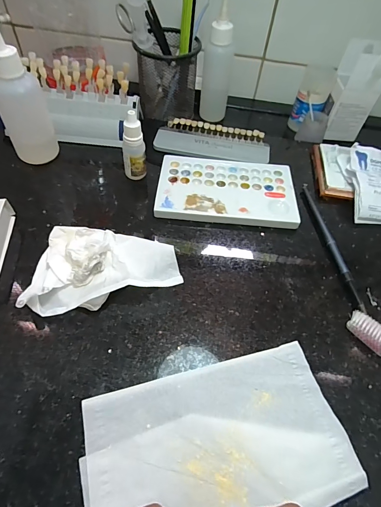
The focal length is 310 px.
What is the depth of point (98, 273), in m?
0.24
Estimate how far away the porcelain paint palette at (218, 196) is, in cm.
35.1
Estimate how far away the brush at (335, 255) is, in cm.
31.9
